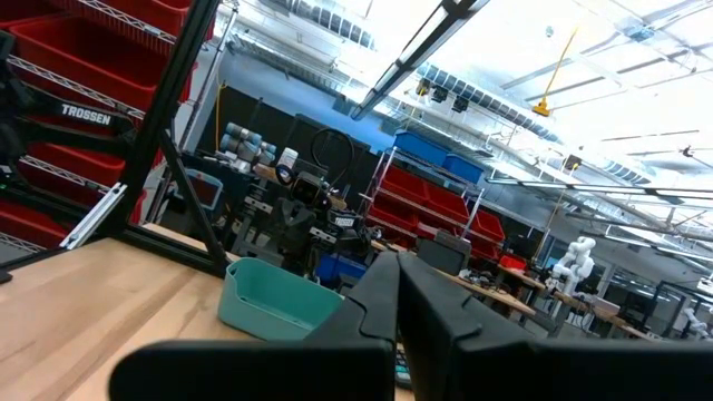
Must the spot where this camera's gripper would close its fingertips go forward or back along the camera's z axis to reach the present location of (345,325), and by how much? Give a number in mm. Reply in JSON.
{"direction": "back", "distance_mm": 47}

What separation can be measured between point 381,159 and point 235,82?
5.914 ft

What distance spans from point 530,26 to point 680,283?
389.8 cm

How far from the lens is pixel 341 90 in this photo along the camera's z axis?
3.692 metres

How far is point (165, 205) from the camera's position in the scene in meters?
2.166

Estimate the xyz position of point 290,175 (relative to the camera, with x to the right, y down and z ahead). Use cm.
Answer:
(-13.4, -5.1, 70.1)

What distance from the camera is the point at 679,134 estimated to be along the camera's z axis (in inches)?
107.97

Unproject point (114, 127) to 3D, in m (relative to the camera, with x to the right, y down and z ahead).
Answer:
(-0.570, -0.173, 0.833)

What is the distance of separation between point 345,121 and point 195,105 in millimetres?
2359

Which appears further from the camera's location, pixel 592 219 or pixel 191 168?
pixel 592 219

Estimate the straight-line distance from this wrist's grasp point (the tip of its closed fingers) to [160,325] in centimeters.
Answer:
49.3

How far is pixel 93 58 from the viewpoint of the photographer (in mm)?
1369

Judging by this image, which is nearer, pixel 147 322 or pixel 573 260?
pixel 147 322

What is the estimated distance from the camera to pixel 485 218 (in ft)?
11.212

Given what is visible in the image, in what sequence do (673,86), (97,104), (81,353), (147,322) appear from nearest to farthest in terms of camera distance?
(81,353) < (147,322) < (97,104) < (673,86)

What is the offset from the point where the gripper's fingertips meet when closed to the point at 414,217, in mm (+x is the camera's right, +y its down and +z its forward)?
(446, 112, 2850)

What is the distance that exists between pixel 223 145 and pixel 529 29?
213.1cm

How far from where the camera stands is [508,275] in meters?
3.056

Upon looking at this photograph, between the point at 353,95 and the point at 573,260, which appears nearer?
the point at 573,260

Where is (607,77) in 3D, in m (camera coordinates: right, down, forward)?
(1.706, -0.854, 2.454)

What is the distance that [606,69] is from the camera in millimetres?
2404

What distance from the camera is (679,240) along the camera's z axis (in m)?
3.798

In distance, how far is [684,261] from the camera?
405.1 cm

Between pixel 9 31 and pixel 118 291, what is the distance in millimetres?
1246

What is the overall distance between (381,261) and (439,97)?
12.067 feet

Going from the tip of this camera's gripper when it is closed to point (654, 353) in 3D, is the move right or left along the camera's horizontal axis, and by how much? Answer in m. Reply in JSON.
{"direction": "right", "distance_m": 0.019}

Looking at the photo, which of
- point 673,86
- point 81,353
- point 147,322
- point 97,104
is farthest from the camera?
point 673,86
